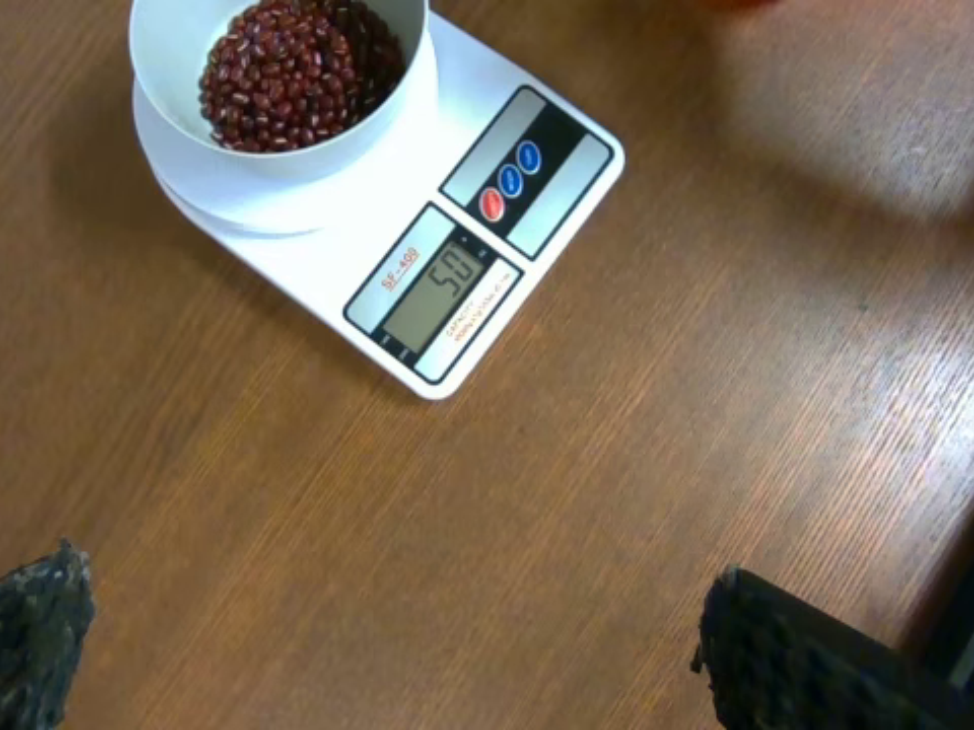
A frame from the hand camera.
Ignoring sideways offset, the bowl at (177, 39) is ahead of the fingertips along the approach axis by 0.246 metres.
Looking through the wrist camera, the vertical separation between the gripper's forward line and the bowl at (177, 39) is 0.075 metres up.
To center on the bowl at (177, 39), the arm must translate left.
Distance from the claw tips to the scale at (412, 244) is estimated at 0.228 metres.
